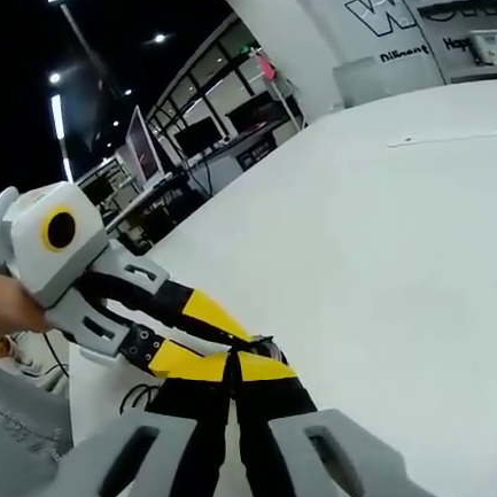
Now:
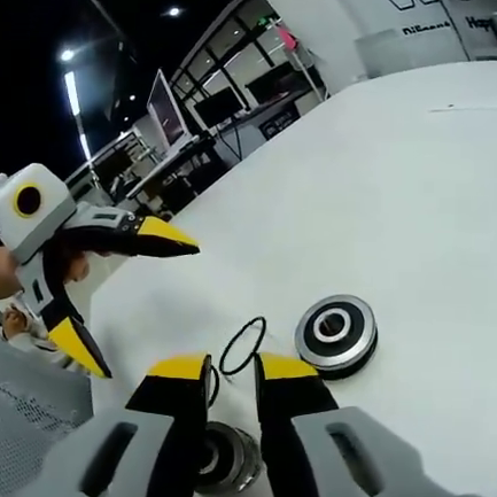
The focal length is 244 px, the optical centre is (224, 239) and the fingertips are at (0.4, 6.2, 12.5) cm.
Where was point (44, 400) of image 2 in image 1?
[30, 419]
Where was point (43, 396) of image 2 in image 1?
[29, 416]
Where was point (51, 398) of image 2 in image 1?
[36, 418]
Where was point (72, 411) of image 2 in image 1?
[57, 429]
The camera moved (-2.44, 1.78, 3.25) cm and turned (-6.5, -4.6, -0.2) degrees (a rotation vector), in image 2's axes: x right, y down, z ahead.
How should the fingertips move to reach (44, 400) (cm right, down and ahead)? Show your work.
Match in image 1: (30, 419)
Lens distortion: too large to triangulate
Depth by eye ≈ 15.0 cm
Right of the camera ≈ -17.9 cm
Down from the camera ≈ 15.9 cm
Offset = (right, down, depth) - fingertips = (-17.9, 15.9, 15.0) - (0.4, 6.2, 12.5) = (-18.3, 9.7, 2.5) cm
Would closing now pinch that exact spot? no
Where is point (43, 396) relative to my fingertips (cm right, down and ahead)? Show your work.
Match in image 1: (29, 416)
Lens distortion: too large to triangulate
Depth by eye ≈ 15.3 cm
Right of the camera ≈ -18.2 cm
Down from the camera ≈ 15.7 cm
Offset = (right, down, depth) - fingertips = (-18.2, 15.7, 15.3) - (0.4, 6.2, 12.5) = (-18.6, 9.5, 2.8) cm
Would closing now pinch that exact spot? no
